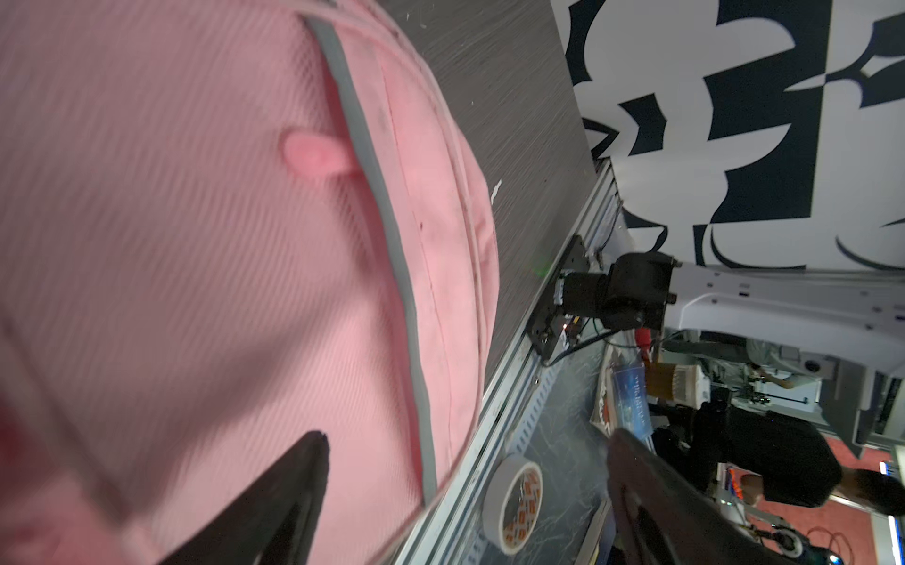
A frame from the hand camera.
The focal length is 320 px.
Aligning the TCP with the grey reflective strip at x=419, y=385 requires a shift to the left.
Moving straight along its axis, the tool tip reaches the level of the grey reflective strip at x=419, y=385 after 5.7 centimeters.
